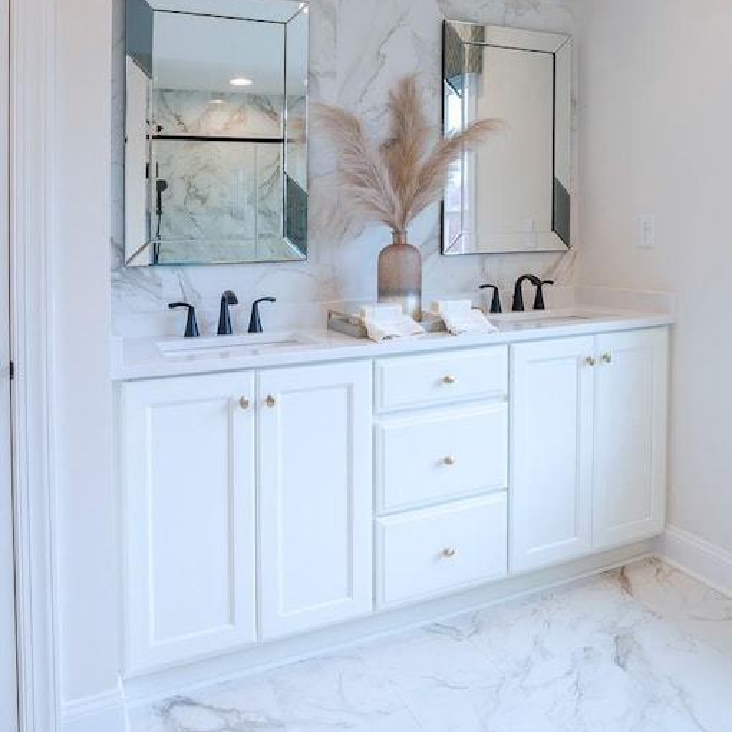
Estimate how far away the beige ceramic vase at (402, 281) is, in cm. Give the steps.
Endpoints: (404, 233), (403, 310)
Real size ≈ 24.8 cm
Apparent size = √((404 − 403)² + (310 − 233)²) = 77 px
Focal length ≈ 780 px
Distance from the camera = focal length × real size / apparent size = 780 × 24.8 / 77 = 251.2 cm
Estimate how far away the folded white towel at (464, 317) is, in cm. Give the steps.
Endpoints: (430, 306), (497, 329)
Real size ≈ 21.8 cm
Apparent size = √((497 − 430)² + (329 − 306)²) = 71 px
Distance from the camera = focal length × real size / apparent size = 780 × 21.8 / 71 = 239.5 cm
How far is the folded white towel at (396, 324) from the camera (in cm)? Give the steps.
Endpoints: (364, 329), (418, 322)
Real size ≈ 15.7 cm
Apparent size = √((418 − 364)² + (329 − 322)²) = 54 px
Distance from the camera = focal length × real size / apparent size = 780 × 15.7 / 54 = 226.8 cm
